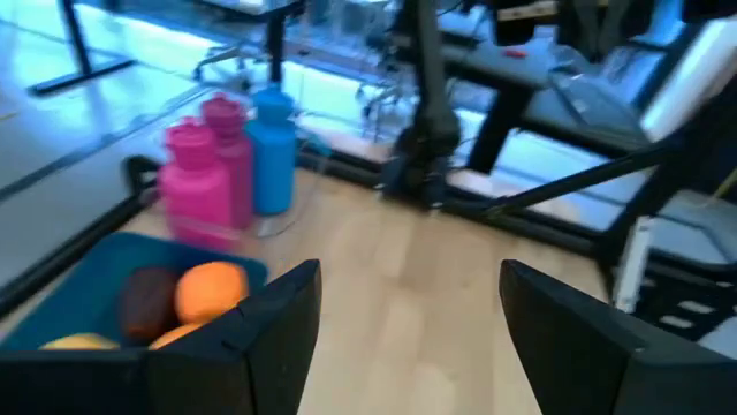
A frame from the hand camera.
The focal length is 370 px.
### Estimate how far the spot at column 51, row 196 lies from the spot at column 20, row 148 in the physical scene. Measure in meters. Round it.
Best guess: 0.52 meters.

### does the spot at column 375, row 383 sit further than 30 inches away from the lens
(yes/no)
No

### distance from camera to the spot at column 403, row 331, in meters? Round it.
Estimated at 0.47 meters.

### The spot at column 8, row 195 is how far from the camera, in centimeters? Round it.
Approximately 181 centimeters.

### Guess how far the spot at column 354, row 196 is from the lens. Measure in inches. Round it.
The spot at column 354, row 196 sits about 27 inches away.

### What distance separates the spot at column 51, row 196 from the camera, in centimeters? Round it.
I'd say 185 centimeters.

